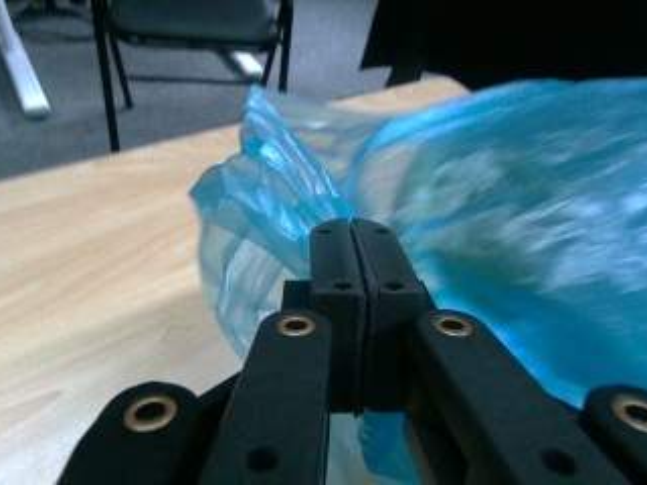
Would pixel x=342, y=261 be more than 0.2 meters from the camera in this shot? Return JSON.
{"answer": false}
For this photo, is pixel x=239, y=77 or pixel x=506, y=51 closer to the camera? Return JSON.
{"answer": "pixel x=506, y=51"}
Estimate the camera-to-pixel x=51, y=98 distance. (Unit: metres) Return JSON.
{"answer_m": 1.4}
